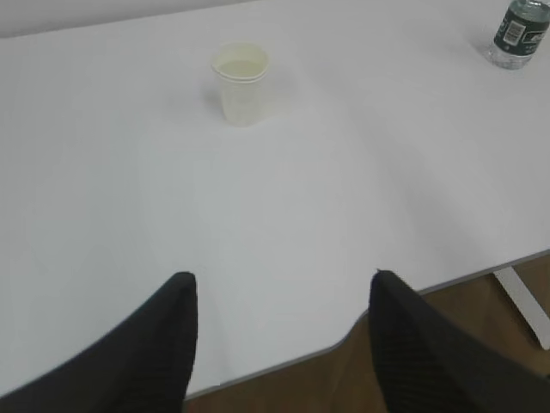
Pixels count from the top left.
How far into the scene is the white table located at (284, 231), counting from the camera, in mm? 463 mm
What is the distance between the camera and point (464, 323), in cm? 117.5 cm
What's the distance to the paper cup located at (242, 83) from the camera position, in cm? 49.4 cm
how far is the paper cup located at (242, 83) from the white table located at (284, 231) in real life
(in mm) 179 mm
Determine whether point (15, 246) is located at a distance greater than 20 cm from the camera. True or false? true
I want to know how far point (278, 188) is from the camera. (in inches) 19.7 in
